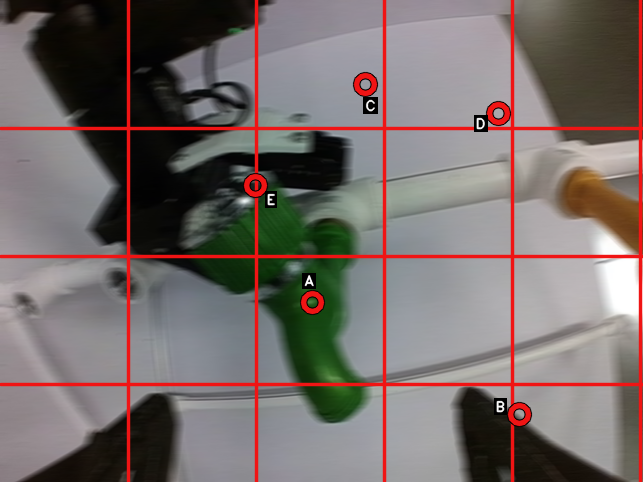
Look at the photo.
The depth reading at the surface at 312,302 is 4.5 inches.
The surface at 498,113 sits 24.9 inches from the camera.
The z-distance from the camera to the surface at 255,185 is 4.1 inches.
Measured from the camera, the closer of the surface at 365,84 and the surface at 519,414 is the surface at 519,414.
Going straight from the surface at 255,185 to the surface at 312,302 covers 1.7 inches.
